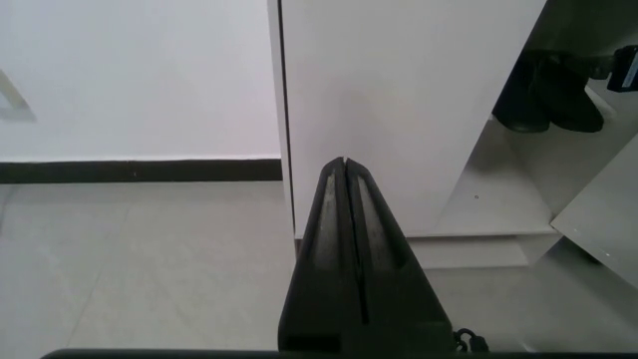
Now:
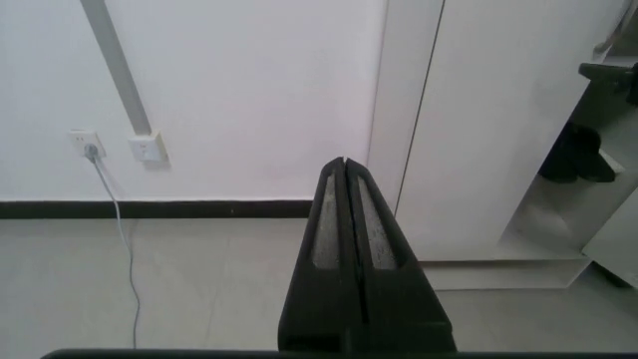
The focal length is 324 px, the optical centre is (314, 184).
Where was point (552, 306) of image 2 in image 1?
[515, 289]
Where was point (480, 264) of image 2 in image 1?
[430, 239]
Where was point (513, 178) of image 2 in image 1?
[450, 122]
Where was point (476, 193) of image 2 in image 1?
[397, 146]
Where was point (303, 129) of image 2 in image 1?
[192, 64]
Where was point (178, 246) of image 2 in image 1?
[60, 218]
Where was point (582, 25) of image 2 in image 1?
out of view
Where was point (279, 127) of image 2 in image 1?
[159, 61]
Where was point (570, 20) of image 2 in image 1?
out of view
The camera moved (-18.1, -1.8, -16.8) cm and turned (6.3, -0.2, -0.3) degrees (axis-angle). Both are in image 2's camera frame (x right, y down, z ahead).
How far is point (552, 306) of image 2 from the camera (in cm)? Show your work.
Match in image 1: (515, 289)
Lens distortion: too large to triangulate
Depth by eye ≈ 76.4 cm
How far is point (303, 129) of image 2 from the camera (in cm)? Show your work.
Match in image 1: (192, 64)
Lens distortion: small
Without the rotation = (192, 64) rotated by (-6.3, 0.2, 0.3) degrees = (198, 103)
Parallax in x = 198 − 303 = -105 px
Pixels from centre = 198 − 314 = -116 px
Depth = (focal length × move right − pixels from centre × move ahead) ÷ parallax = (324 × (-18.1) − (-116) × (-16.8)) ÷ (-105) = (-5864.4 − 1948.8) ÷ (-105) = -7813.2 ÷ (-105) = 74.4 cm
